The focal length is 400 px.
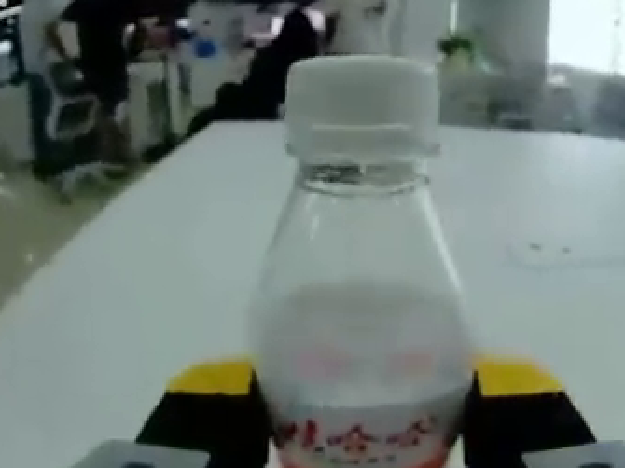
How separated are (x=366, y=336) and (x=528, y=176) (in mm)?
573

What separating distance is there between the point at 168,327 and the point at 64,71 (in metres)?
3.096

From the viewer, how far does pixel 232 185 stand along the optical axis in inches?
19.92

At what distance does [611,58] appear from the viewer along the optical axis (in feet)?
8.222

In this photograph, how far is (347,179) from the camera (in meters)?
0.072

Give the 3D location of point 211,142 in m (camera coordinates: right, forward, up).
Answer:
(-0.192, 0.714, 0.167)

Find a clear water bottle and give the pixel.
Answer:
[364,351]

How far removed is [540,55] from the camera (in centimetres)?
365.2

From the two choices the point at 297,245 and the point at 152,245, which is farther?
the point at 152,245

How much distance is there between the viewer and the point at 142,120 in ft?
10.355

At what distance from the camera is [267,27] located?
2809mm

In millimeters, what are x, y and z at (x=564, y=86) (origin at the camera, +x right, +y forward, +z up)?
(1808, 2298, 1041)

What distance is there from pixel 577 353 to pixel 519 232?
18.7 centimetres

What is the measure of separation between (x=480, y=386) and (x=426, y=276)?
0.035 metres

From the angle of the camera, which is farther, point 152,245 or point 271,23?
point 271,23

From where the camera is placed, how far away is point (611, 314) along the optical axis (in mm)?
242

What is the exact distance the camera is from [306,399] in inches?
3.16

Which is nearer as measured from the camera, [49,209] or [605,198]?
[605,198]
